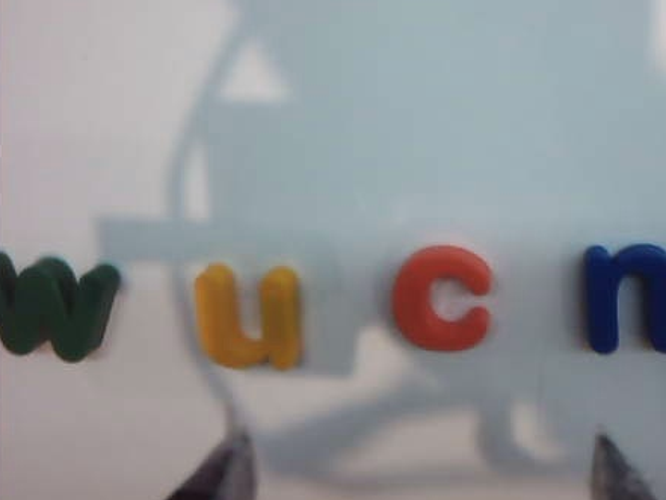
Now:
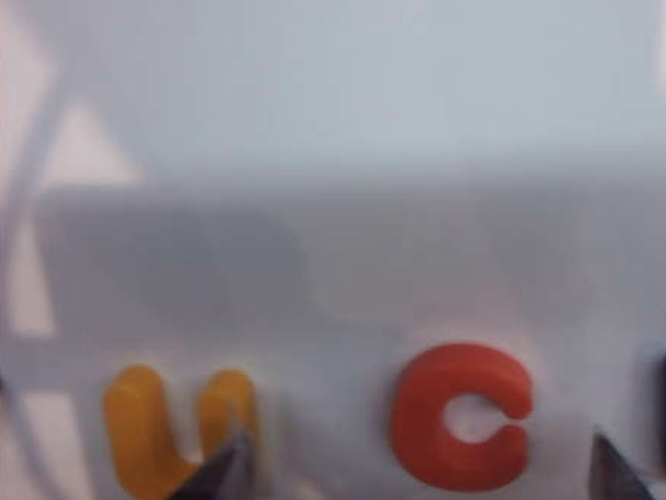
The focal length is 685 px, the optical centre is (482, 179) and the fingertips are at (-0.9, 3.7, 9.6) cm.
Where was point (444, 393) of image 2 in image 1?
[429, 279]
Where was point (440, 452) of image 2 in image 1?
[427, 323]
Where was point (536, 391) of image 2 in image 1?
[494, 277]
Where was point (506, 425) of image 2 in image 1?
[473, 304]
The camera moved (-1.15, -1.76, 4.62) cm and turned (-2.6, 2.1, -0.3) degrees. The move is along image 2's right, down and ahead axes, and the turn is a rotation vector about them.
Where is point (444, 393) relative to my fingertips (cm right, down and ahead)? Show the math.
Match in image 1: (429, 279)
Lens distortion: small
Corrected for the turn = (429, 279) rotated by (2.6, -2.1, 0.3) degrees = (404, 247)
Parallax in y = 247 - 393 = -146 px
Pixels from centre = 247 - 179 = 68 px
Depth = (focal length * move down - pixels from centre * move ahead) / parallax = (685 * (-1.76) - 68 * 4.62) / (-146) = (-1205.6 - 314.16) / (-146) = -1519.76 / (-146) = 10.4 cm
Right of the camera = (x - centre x) * depth / focal length = (444 - 482) * 10.4 / 685 = -0.6 cm
Down from the camera = (y - centre y) * depth / focal length = (393 - 179) * 10.4 / 685 = 3.2 cm
Offset = (right, down, depth) - fingertips = (-0.6, 3.2, 10.4) - (-0.9, 3.7, 9.6) = (0.3, -0.5, 0.8) cm
Between the fingers? maybe
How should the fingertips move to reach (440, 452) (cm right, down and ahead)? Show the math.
Match in image 1: (427, 323)
Lens distortion: small
Corrected for the turn = (427, 323) rotated by (2.6, -2.1, 0.3) degrees = (402, 291)
Parallax in y = 291 - 452 = -161 px
Pixels from centre = 291 - 179 = 112 px
Depth = (focal length * move down - pixels from centre * move ahead) / parallax = (685 * (-1.76) - 112 * 4.62) / (-161) = (-1205.6 - 517.44) / (-161) = -1723.04 / (-161) = 10.7 cm
Right of the camera = (x - centre x) * depth / focal length = (440 - 482) * 10.7 / 685 = -0.7 cm
Down from the camera = (y - centre y) * depth / focal length = (452 - 179) * 10.7 / 685 = 4.3 cm
Offset = (right, down, depth) - fingertips = (-0.7, 4.3, 10.7) - (-0.9, 3.7, 9.6) = (0.2, 0.6, 1.1) cm
Between the fingers? maybe
